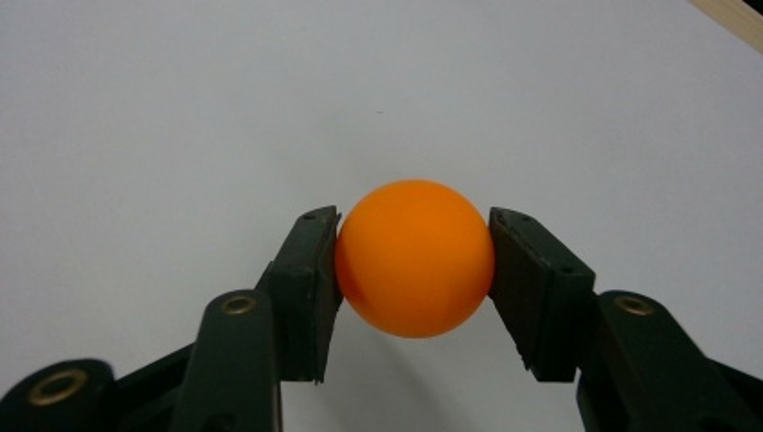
camera range to the orange ball = 3.0 inches
the orange ball aperture needed = 1.3 inches
